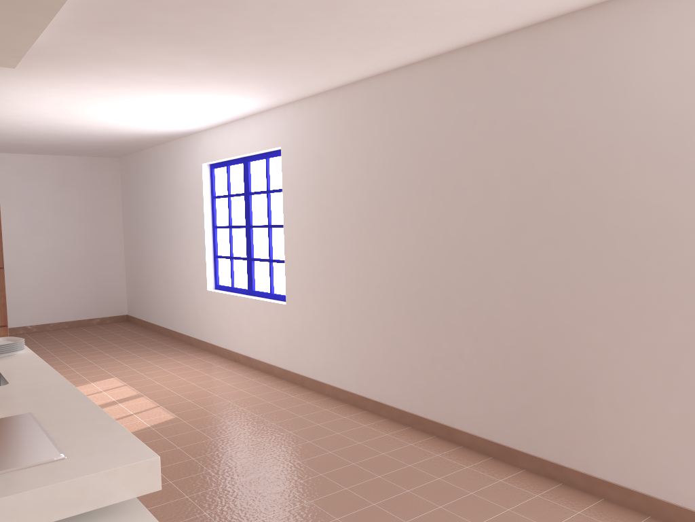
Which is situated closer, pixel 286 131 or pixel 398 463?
pixel 398 463

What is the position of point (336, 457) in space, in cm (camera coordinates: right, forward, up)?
(-7, 373, -122)

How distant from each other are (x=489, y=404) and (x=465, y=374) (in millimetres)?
237

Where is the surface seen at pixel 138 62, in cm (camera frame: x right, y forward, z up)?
(-133, 383, 126)

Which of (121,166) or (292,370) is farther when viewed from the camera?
(121,166)

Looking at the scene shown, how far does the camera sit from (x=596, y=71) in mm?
3006

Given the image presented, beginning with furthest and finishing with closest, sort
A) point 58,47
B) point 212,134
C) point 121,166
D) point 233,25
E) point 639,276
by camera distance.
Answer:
1. point 121,166
2. point 212,134
3. point 58,47
4. point 233,25
5. point 639,276

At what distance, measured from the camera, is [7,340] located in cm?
331

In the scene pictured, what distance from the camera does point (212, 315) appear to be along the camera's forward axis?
682 centimetres

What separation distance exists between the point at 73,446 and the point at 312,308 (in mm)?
3390

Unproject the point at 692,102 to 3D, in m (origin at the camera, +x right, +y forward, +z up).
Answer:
(1.53, 2.66, 0.70)

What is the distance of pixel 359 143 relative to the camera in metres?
4.54

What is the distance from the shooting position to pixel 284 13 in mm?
2987

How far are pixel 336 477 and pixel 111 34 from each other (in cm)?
275

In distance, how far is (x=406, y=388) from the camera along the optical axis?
4.28 metres

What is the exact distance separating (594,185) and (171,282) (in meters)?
5.92

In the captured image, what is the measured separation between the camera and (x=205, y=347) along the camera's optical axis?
6.99 metres

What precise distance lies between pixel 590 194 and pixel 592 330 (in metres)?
0.70

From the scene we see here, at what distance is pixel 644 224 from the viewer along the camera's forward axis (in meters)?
2.86

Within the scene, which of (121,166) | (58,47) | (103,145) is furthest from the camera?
(121,166)

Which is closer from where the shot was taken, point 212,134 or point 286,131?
point 286,131

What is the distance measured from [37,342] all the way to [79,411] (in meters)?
6.36

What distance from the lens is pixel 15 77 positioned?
13.5 feet
